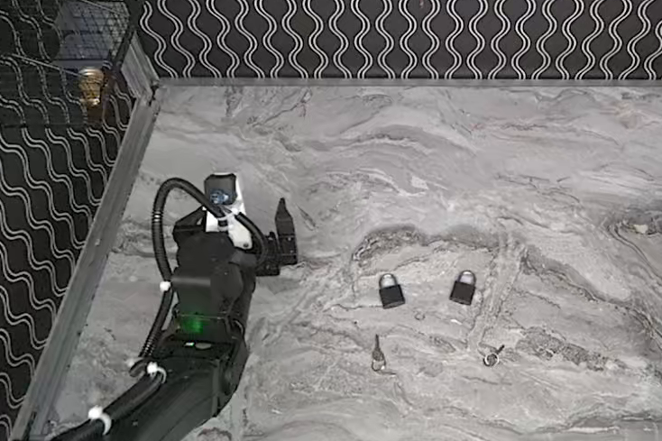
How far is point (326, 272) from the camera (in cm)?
98.8
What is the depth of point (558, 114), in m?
1.18
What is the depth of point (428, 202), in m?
1.06
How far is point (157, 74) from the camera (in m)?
1.25
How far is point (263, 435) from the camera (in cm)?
84.8
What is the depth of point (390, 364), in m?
0.90
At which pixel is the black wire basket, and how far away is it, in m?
(54, 25), 0.920 m
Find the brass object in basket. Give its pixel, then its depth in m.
(91, 78), 0.820 m
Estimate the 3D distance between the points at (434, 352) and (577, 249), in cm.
26.8
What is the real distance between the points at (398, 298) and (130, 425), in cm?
48.2
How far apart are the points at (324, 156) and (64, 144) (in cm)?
38.8
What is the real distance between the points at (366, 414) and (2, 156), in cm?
56.6
